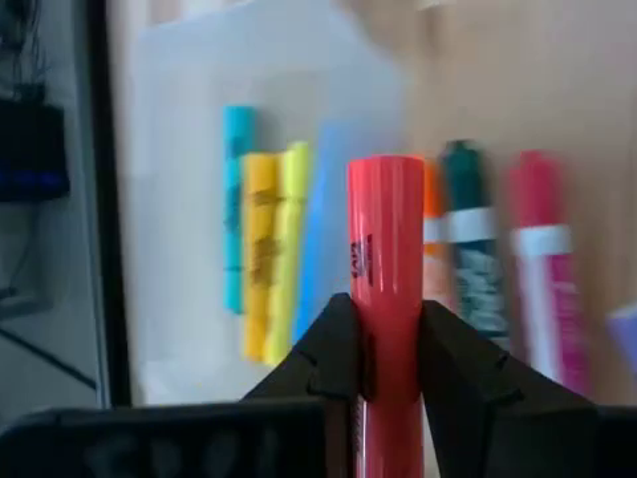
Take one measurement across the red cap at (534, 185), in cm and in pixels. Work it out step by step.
Real span ≈ 2.8 cm
Opposite edges: (532, 150), (538, 224)
Span in pixels = √((538 − 532)² + (224 − 150)²) = 74 px
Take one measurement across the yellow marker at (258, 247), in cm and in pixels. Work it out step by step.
Real span ≈ 11.7 cm
Opposite edges: (256, 360), (261, 153)
Span in pixels = √((261 − 256)² + (360 − 153)²) = 207 px
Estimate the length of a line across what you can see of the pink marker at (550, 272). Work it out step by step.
Real span ≈ 1.8 cm
Opposite edges: (519, 277), (570, 270)
Span in pixels = √((570 − 519)² + (277 − 270)²) = 51 px
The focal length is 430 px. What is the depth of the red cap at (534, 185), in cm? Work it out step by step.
Depth = focal length × real span / span in pixels = 430 × 2.8 / 74 = 16.3 cm
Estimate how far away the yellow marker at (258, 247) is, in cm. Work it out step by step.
Depth = focal length × real span / span in pixels = 430 × 11.7 / 207 = 24.3 cm
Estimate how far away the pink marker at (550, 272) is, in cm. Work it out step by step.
Depth = focal length × real span / span in pixels = 430 × 1.8 / 51 = 15.2 cm
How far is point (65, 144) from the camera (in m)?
2.413
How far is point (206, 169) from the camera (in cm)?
28.9
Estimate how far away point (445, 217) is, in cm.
18.1
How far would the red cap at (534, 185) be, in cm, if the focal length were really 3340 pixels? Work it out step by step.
Depth = focal length × real span / span in pixels = 3340 × 2.8 / 74 = 126.4 cm
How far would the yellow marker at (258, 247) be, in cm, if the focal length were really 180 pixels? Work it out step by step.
Depth = focal length × real span / span in pixels = 180 × 11.7 / 207 = 10.2 cm
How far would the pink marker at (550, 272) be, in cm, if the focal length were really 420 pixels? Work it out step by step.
Depth = focal length × real span / span in pixels = 420 × 1.8 / 51 = 14.8 cm
